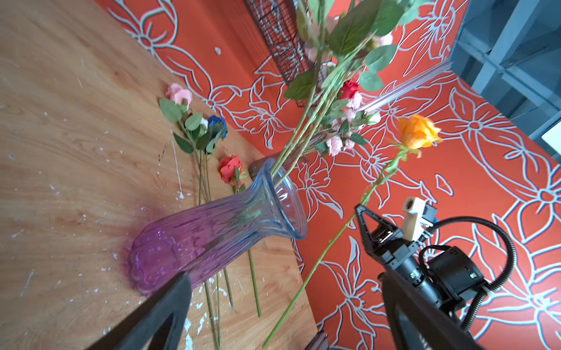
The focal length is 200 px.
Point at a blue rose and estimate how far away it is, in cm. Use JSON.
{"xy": [215, 119], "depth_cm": 57.2}
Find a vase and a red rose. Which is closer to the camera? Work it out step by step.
Vase: pixel (197, 239), depth ≈ 23.7 cm
Red rose: pixel (230, 163), depth ≈ 55.3 cm
Comparison: 23.7 < 55.3
Answer: vase
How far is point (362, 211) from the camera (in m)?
0.382
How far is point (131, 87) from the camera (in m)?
0.392
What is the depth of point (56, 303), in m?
0.188
